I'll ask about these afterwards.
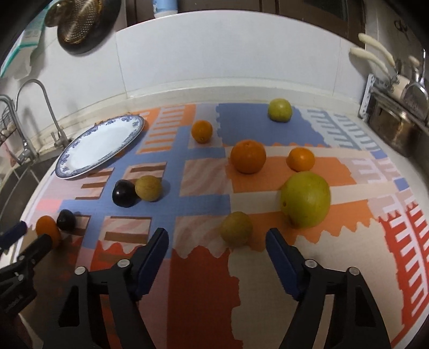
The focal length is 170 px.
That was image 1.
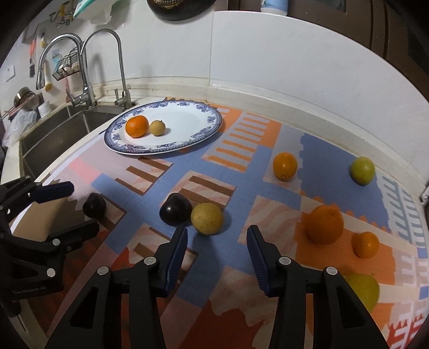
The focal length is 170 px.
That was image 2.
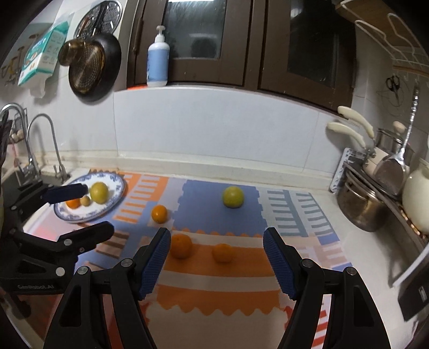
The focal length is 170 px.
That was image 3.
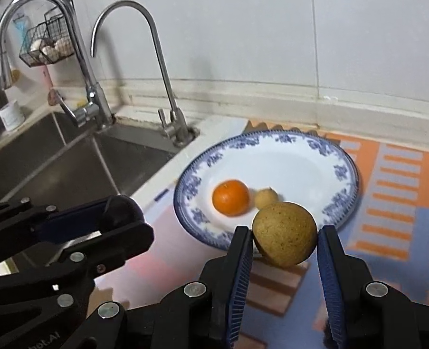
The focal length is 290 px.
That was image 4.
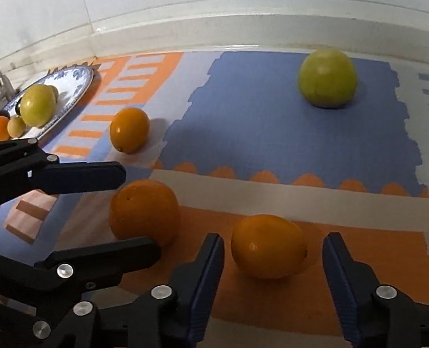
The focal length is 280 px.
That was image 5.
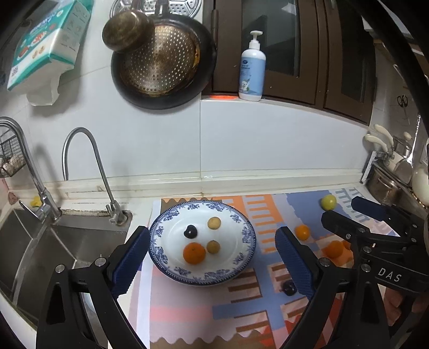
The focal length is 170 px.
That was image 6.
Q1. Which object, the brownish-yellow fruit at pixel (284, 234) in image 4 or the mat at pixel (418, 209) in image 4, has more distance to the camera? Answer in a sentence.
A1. The mat sits farther back.

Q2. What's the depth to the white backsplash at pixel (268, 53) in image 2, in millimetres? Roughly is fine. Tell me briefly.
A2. 248 millimeters.

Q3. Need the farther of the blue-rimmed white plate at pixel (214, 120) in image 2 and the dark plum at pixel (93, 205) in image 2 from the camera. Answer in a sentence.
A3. The blue-rimmed white plate is deeper.

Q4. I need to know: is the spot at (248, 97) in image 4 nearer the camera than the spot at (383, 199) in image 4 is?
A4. No.

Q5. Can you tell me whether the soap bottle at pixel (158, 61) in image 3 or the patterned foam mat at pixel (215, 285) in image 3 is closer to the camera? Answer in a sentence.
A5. The nearer one is the patterned foam mat.

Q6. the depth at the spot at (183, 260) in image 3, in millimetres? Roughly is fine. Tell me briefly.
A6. 240 millimeters, roughly.

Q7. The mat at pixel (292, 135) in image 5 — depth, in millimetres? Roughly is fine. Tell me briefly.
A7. About 192 millimeters.

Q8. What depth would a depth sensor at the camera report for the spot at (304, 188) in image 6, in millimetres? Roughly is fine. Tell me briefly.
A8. 479 millimeters, roughly.

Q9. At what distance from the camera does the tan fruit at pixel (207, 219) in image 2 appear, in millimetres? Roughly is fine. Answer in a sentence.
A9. I'd say 130 millimeters.

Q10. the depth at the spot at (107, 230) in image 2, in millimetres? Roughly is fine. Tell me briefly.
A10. Maybe 135 millimeters.

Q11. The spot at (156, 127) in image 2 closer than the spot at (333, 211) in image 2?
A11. No.

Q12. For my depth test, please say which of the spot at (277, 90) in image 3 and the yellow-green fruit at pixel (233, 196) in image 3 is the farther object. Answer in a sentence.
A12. I'd go with the spot at (277, 90) in image 3.

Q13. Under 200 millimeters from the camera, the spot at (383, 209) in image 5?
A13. Yes.

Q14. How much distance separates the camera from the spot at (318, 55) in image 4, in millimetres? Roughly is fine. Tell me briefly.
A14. About 370 millimeters.

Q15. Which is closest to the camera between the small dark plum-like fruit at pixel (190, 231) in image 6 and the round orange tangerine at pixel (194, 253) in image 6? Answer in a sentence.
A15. The round orange tangerine is closer.

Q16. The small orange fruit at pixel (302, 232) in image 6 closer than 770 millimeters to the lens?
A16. Yes.

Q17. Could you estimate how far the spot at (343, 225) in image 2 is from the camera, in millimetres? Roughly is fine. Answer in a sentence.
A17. I'd say 120 millimeters.

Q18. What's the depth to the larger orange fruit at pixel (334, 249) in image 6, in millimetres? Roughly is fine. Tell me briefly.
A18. 254 millimeters or so.

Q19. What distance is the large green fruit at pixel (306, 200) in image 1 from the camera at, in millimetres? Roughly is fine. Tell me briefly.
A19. Roughly 112 millimeters.

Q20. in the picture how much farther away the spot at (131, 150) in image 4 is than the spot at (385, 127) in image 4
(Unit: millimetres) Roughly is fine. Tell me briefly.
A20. Around 188 millimeters, I think.

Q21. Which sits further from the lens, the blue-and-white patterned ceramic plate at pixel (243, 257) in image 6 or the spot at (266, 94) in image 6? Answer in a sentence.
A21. The spot at (266, 94) in image 6, it's more distant.

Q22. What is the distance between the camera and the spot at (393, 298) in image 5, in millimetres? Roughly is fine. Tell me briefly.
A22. About 63 millimeters.

